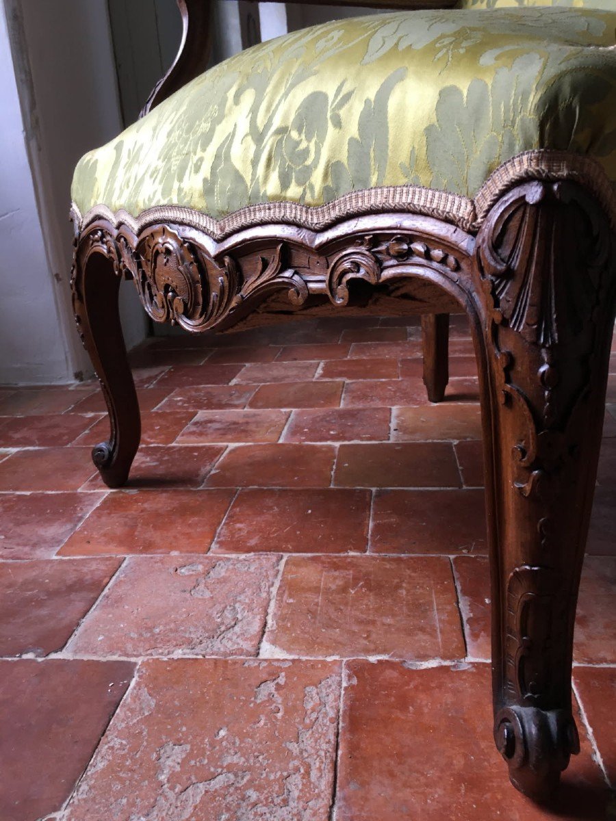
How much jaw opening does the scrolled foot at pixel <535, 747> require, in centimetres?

approximately 4.6 cm

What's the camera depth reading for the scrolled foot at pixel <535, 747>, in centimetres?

approximately 61.0 cm

